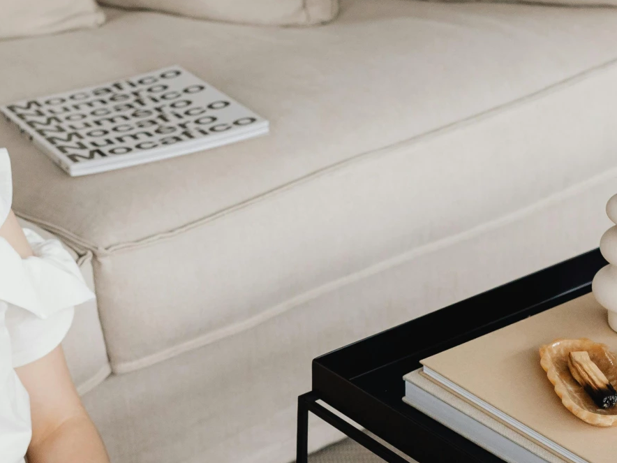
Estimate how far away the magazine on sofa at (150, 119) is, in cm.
187.8
